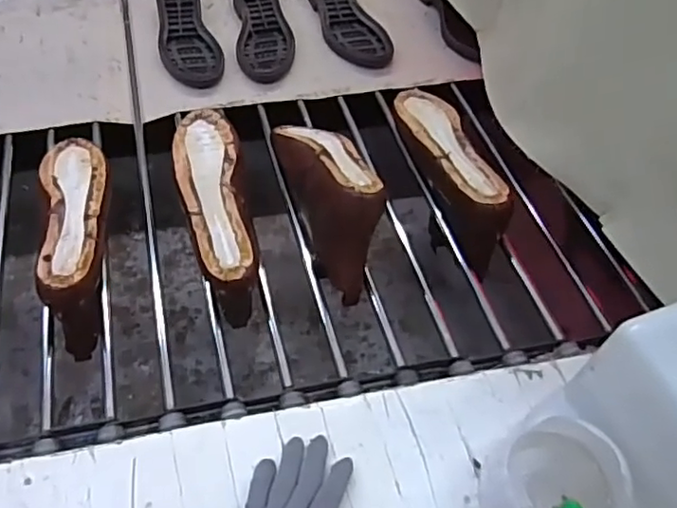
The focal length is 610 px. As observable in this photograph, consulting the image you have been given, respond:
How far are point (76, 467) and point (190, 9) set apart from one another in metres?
0.708

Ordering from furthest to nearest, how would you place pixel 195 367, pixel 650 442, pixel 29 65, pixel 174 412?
pixel 29 65 → pixel 195 367 → pixel 174 412 → pixel 650 442

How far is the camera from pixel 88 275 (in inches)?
24.54

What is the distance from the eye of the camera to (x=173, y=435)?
21.74 inches

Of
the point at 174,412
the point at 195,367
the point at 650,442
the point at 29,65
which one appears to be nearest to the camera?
the point at 650,442

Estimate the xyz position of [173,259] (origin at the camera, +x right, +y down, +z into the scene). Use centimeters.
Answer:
(-24.5, 0.7, 88.9)

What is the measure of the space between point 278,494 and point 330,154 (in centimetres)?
36.2

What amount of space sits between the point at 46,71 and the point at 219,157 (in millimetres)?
388

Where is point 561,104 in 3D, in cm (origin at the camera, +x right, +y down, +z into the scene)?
(23.6, -16.0, 66.6)

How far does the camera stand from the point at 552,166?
702 millimetres

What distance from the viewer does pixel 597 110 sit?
62.7 cm

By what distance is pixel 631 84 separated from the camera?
0.584 metres

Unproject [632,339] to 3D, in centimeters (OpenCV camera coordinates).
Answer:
(21.2, 5.9, 47.9)

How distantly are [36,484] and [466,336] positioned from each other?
564mm

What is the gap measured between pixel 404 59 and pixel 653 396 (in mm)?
633

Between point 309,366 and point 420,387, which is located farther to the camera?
point 309,366

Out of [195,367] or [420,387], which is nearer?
[420,387]

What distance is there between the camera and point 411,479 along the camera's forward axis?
1.814 ft

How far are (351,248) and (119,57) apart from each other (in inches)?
20.72

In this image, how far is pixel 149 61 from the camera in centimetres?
90.7

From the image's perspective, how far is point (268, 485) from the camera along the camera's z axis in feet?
1.733

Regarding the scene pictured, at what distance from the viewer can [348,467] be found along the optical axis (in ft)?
1.795

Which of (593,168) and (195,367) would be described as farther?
(195,367)
